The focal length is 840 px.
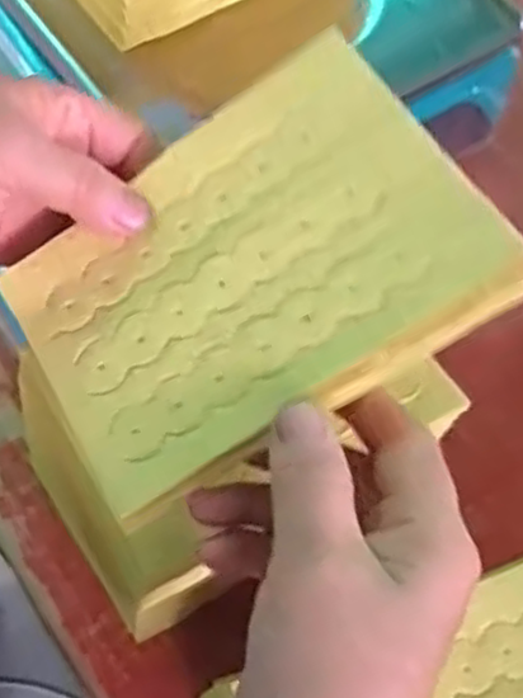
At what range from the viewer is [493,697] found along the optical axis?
340mm

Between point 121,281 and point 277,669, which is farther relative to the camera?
point 121,281

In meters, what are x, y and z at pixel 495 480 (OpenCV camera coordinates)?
(0.125, 0.073, 0.477)

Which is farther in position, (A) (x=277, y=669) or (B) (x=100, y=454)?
(B) (x=100, y=454)

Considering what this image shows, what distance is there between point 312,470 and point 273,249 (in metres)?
0.089

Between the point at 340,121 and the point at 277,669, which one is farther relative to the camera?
the point at 340,121

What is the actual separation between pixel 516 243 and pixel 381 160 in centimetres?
5.6

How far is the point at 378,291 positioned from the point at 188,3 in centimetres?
25.0

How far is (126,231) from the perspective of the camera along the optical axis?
0.332 metres

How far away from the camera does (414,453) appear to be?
28.1 centimetres

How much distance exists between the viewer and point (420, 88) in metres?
0.488

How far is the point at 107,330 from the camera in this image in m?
0.319

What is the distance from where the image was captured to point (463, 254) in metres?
0.289

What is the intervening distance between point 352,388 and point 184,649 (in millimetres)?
181

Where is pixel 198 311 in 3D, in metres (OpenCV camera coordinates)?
(-0.024, -0.013, 0.312)

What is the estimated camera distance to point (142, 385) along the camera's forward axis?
0.307 metres

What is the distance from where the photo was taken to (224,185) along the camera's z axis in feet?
1.081

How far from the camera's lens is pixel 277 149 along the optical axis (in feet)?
1.075

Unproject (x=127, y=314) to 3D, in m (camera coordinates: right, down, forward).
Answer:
(-0.052, -0.013, 0.319)

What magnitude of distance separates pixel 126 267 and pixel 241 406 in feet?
0.257

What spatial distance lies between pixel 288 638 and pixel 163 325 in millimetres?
127
